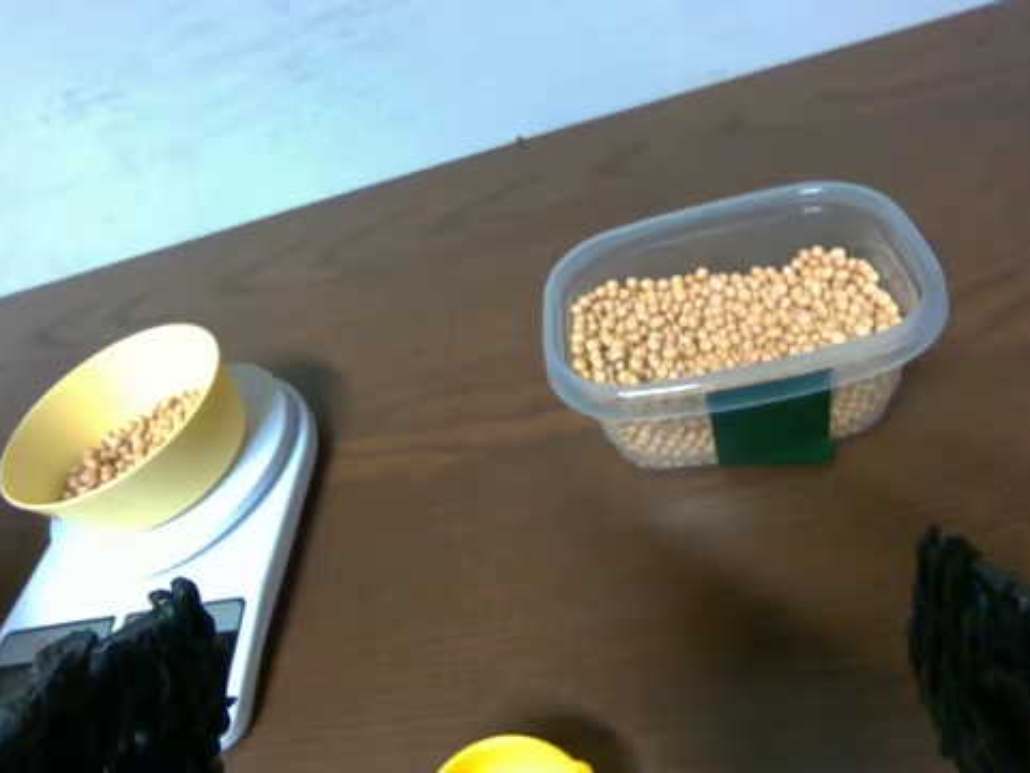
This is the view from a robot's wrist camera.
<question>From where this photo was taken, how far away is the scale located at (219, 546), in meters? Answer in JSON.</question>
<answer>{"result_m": 0.344}</answer>
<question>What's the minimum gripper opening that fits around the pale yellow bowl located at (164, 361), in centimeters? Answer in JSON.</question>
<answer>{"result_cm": 11.2}</answer>
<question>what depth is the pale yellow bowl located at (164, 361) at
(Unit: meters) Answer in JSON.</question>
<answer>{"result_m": 0.391}</answer>
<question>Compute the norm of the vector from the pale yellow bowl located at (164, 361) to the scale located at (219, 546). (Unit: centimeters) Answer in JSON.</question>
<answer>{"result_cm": 11.7}</answer>
